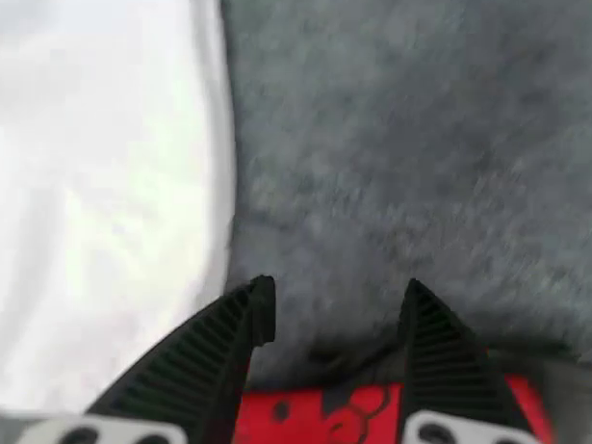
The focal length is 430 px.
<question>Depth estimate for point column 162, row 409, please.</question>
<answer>about 3.2 in</answer>
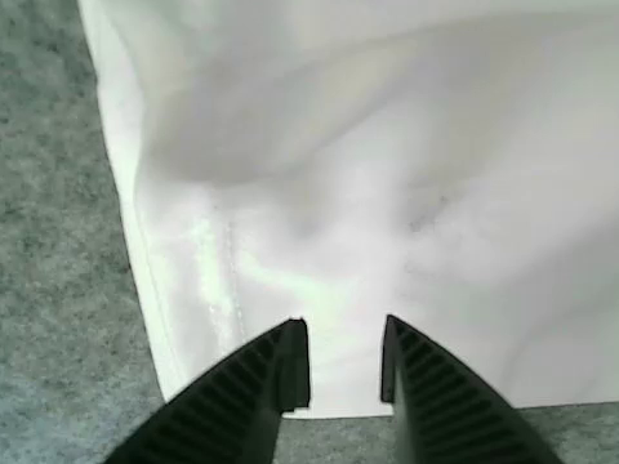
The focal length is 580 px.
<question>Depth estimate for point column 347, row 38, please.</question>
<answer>about 4.4 in</answer>
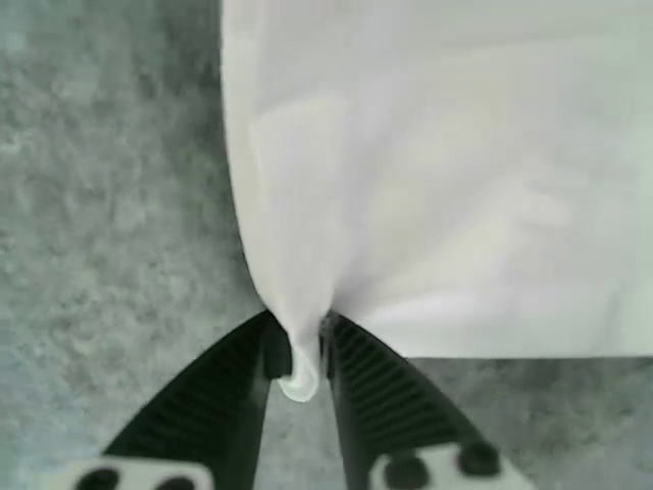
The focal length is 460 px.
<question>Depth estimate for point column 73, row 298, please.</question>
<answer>about 4.4 in</answer>
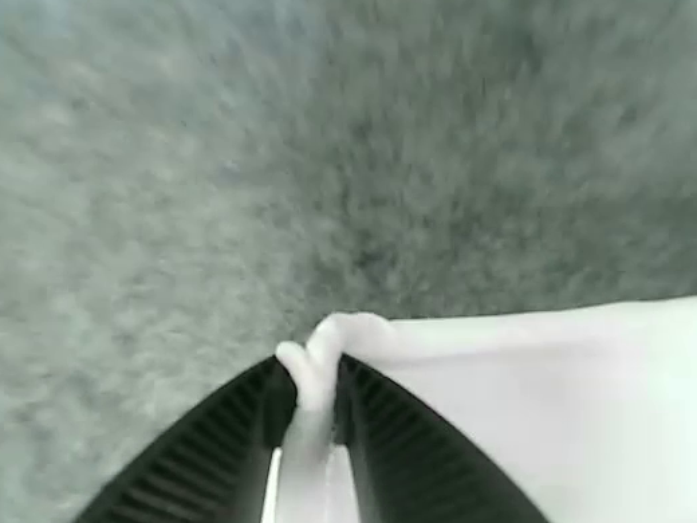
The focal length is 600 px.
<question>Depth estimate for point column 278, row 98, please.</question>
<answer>about 6.1 in</answer>
